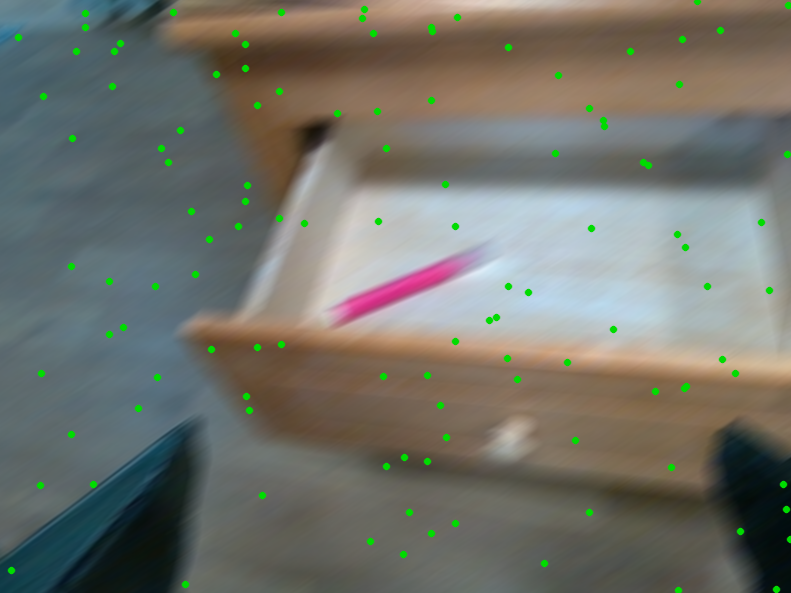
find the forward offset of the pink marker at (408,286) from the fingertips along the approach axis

33.8 centimeters.

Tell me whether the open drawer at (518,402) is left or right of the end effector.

Right.

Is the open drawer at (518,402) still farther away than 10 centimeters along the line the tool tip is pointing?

Yes.

